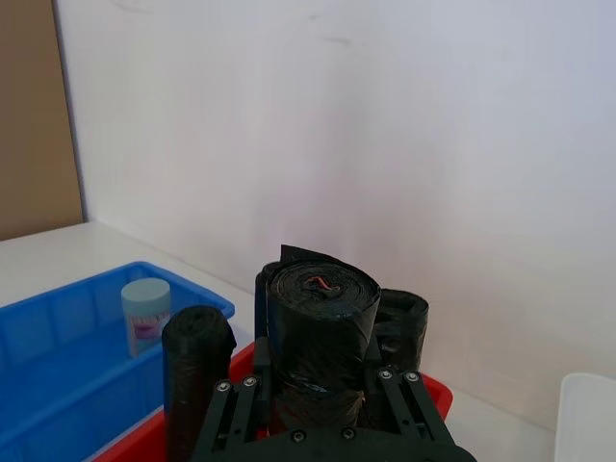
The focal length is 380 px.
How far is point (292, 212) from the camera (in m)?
0.488
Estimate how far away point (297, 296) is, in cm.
14.3
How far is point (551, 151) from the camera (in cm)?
31.2
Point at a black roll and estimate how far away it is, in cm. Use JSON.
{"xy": [321, 300], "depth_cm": 14.2}
